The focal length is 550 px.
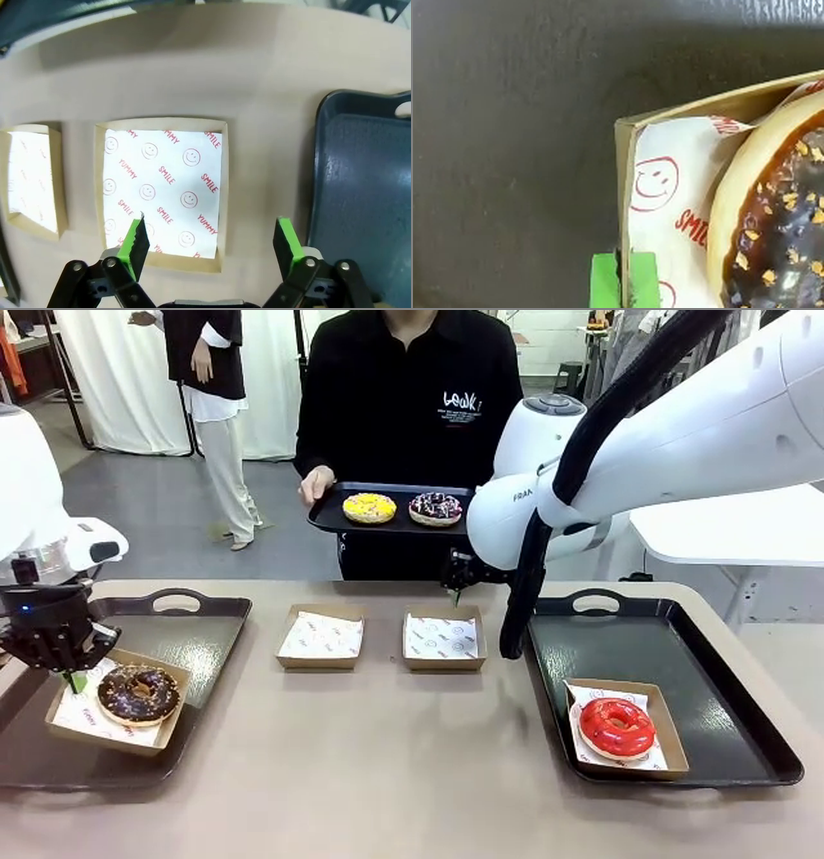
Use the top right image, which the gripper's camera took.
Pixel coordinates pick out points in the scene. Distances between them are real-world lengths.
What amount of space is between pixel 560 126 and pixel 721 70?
6.9 centimetres

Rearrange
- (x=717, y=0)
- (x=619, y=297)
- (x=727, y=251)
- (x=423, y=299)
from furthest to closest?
(x=423, y=299), (x=717, y=0), (x=727, y=251), (x=619, y=297)

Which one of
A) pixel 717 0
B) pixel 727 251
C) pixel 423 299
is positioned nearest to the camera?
pixel 727 251

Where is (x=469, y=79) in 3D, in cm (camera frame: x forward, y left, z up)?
(22.3, 6.2, 3.0)

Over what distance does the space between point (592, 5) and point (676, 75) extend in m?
0.042

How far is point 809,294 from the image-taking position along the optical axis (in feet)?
0.519

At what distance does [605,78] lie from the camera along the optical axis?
0.706 ft

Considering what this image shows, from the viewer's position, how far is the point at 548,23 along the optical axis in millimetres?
210

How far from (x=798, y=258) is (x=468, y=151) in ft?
0.484

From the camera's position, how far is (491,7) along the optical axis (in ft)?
0.690

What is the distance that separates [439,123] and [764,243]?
0.491ft

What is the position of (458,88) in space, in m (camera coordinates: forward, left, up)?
(0.225, 0.068, 0.027)

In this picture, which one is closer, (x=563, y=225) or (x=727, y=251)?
(x=727, y=251)

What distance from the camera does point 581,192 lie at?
0.769ft

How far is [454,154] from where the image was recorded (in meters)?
0.236

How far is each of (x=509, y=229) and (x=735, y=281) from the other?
0.124 m

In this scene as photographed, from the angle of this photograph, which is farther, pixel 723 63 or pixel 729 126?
pixel 723 63

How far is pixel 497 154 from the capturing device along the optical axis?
0.765 ft

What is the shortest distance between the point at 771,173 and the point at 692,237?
0.112 ft

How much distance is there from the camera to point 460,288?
26.3cm

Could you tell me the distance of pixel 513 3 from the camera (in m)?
0.209

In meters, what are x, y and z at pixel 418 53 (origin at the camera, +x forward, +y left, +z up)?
(0.222, 0.086, 0.042)

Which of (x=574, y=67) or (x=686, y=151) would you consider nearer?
(x=686, y=151)
